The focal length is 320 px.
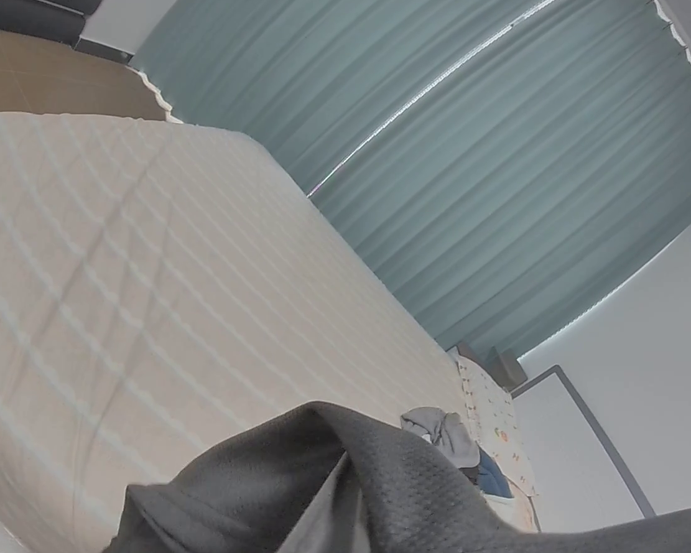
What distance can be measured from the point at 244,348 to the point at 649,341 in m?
1.837

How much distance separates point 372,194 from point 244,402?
1.501 metres

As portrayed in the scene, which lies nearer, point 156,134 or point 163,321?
point 163,321

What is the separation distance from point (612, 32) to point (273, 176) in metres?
2.109

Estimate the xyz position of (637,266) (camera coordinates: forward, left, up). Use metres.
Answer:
(1.595, -1.883, 0.073)

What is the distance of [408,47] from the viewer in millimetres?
1518

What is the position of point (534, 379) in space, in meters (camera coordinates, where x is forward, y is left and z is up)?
(1.643, -1.099, -0.611)

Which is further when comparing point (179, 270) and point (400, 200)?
point (400, 200)

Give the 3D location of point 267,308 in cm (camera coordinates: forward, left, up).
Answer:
(74.0, 18.0, -7.2)

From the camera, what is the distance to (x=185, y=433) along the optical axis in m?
0.399

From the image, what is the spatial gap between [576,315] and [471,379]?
3.197 ft

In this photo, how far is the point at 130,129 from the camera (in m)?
0.716

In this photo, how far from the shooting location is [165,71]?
180.0 cm

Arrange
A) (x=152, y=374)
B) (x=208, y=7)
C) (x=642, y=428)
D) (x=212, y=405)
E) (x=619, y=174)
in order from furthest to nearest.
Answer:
1. (x=208, y=7)
2. (x=619, y=174)
3. (x=642, y=428)
4. (x=212, y=405)
5. (x=152, y=374)

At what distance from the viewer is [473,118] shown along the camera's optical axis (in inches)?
61.91

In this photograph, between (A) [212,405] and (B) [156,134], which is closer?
(A) [212,405]

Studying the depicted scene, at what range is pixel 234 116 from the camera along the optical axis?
1821 mm

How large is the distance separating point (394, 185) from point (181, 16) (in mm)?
1810

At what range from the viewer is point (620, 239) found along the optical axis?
1580mm

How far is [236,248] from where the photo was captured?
0.800 metres

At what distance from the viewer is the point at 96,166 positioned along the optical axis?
0.552 m

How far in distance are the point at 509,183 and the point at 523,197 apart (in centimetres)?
12.0

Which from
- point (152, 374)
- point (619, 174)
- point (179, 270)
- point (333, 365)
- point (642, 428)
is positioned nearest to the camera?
point (152, 374)
